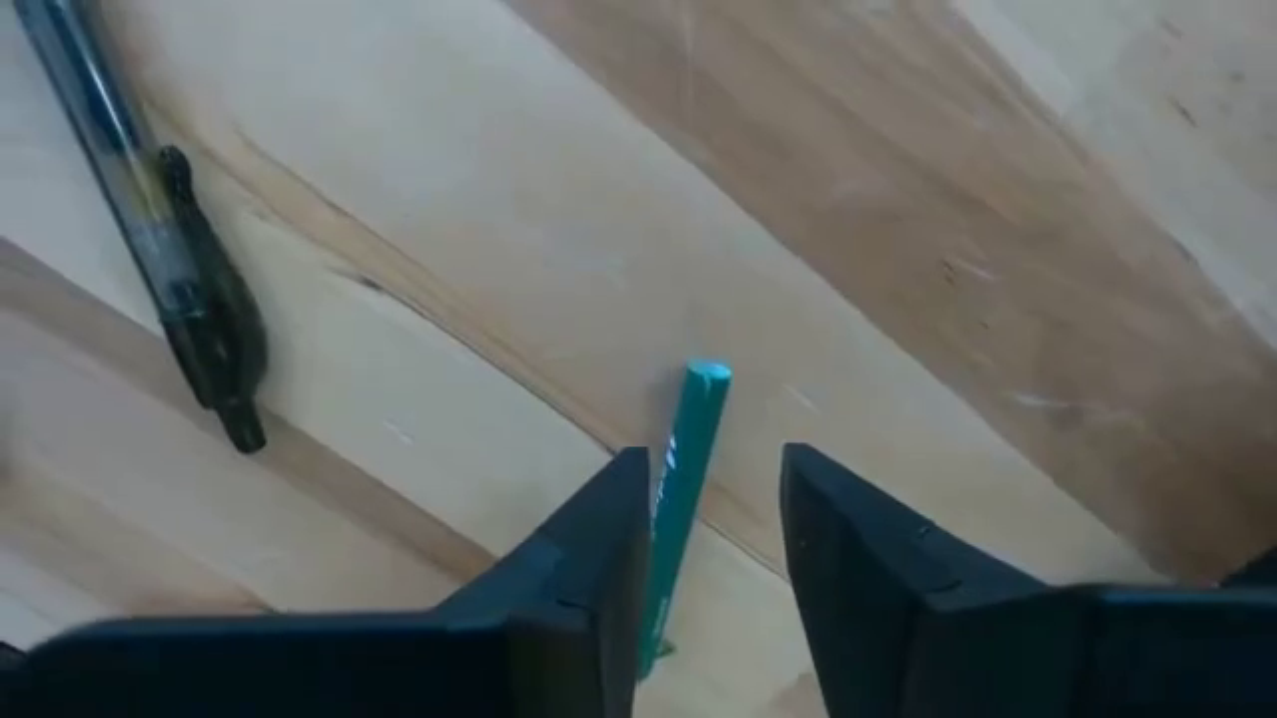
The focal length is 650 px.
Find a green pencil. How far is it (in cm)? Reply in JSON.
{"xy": [687, 449], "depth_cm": 12.7}
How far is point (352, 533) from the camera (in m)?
0.150
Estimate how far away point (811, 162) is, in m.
0.115
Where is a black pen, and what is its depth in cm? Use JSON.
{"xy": [190, 300], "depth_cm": 11.3}
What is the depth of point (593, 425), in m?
0.137
